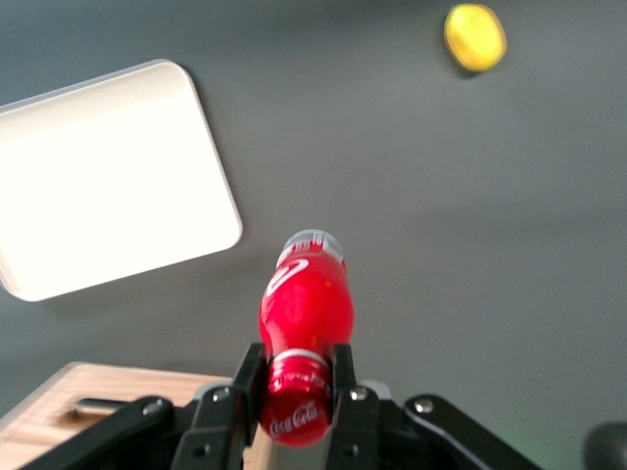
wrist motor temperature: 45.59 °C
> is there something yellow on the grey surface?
Yes, there's a small rounded yellow object near the top right.
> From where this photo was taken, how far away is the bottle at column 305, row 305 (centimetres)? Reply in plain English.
Depth: 18.0 cm.
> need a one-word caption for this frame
Grasping
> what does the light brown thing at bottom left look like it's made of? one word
Wood
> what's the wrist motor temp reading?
The wrist motor is at 45.59 °C.
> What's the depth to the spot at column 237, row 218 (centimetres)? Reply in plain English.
54.7 cm, roughly.
